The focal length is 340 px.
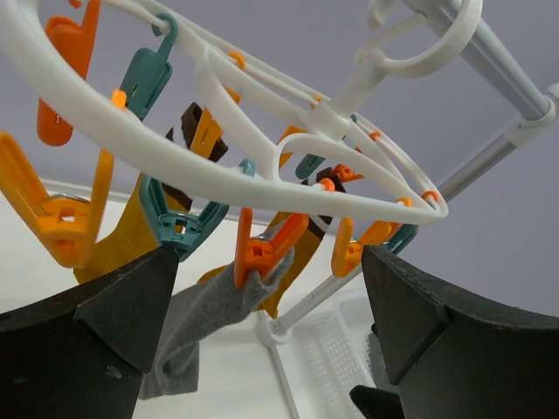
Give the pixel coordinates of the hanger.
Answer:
(219,167)

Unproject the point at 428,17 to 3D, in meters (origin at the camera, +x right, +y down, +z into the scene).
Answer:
(0.071, -0.095, 0.163)

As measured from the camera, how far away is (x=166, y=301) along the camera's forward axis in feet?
0.456

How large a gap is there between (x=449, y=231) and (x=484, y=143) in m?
0.230

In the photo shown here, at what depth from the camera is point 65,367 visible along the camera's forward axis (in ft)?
0.248

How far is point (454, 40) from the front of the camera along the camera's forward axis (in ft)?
0.487

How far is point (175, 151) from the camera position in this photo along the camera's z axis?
0.273ft

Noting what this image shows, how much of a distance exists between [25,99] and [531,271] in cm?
93.0

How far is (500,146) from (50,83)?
0.373 meters

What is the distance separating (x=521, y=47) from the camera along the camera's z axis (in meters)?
0.625

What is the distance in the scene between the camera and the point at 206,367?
1.668 ft

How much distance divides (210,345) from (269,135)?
0.369 m

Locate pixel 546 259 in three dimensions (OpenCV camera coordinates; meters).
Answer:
(0.533, 0.091, 0.681)

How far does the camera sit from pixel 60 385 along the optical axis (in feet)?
0.241

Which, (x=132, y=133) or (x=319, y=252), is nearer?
(x=132, y=133)

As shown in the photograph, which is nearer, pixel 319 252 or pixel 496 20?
pixel 496 20

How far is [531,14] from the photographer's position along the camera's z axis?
1.887 ft
